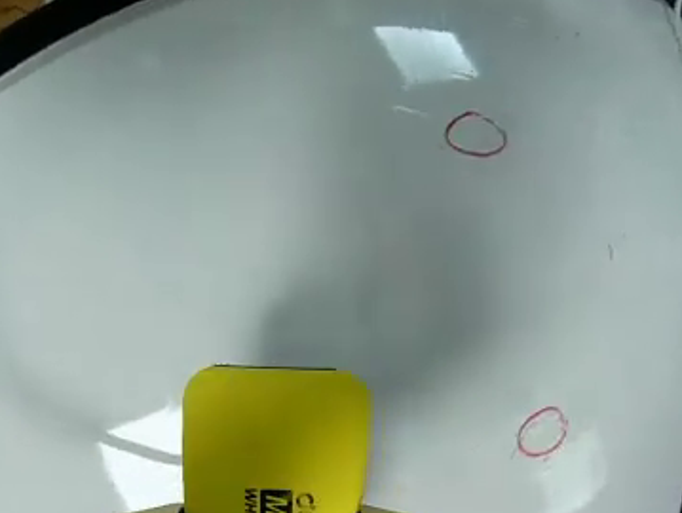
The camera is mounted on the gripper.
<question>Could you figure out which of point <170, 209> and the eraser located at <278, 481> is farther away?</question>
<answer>Point <170, 209>.</answer>
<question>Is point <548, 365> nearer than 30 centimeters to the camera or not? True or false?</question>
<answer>True.</answer>
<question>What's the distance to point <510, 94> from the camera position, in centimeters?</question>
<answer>21.4 centimeters.</answer>
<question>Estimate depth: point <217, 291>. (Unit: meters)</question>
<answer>0.168 meters.</answer>
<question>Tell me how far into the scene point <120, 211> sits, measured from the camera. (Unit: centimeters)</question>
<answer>16.7 centimeters.</answer>
